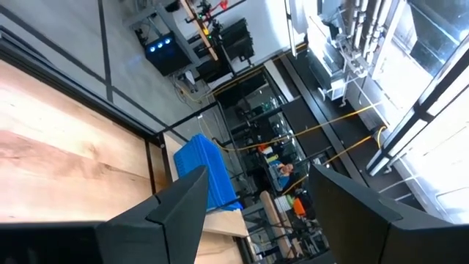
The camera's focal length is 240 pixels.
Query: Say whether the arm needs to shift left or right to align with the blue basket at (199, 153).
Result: left
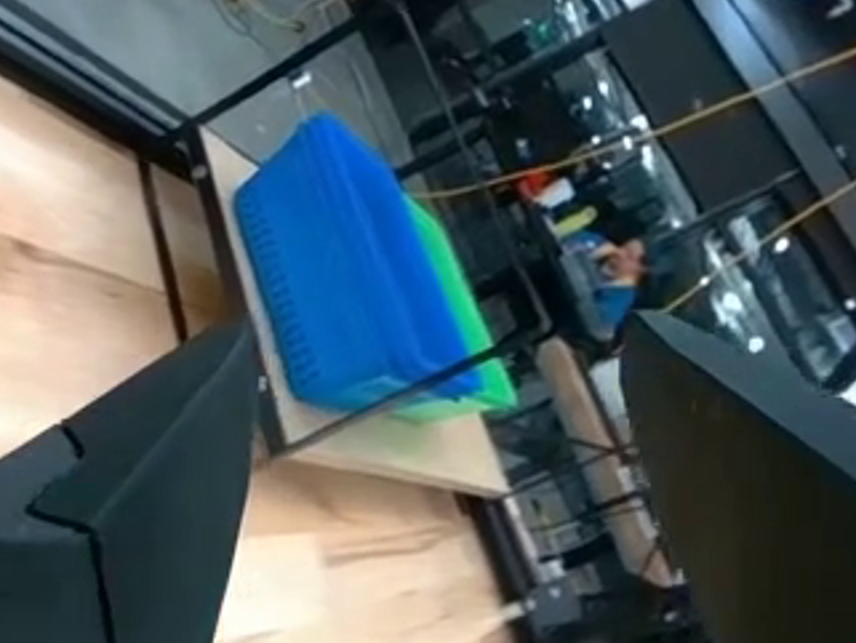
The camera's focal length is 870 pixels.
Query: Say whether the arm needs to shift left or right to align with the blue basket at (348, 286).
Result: left
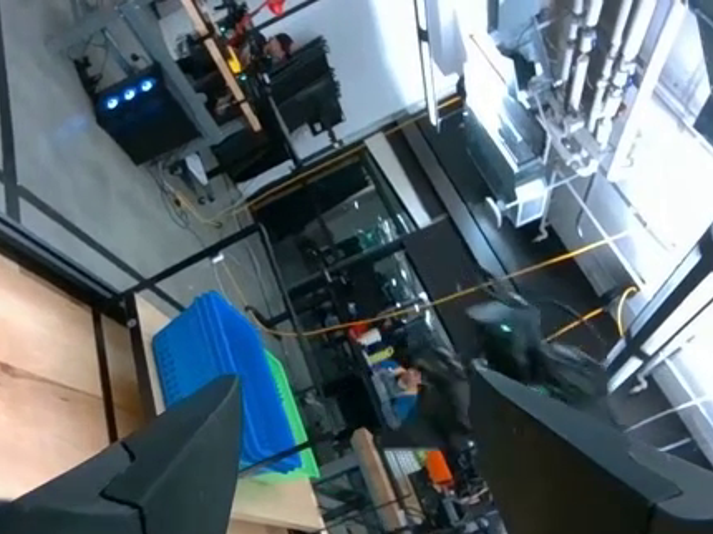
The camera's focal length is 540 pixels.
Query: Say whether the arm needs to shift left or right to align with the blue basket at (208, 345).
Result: left
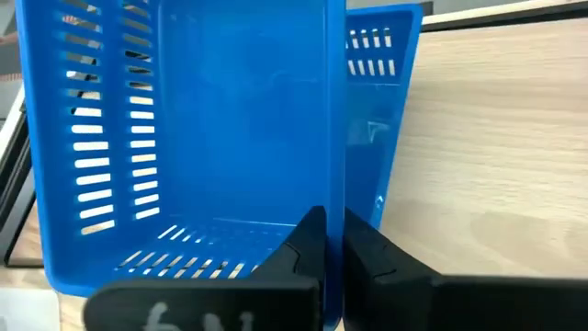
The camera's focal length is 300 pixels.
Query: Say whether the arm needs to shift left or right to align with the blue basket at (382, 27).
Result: right
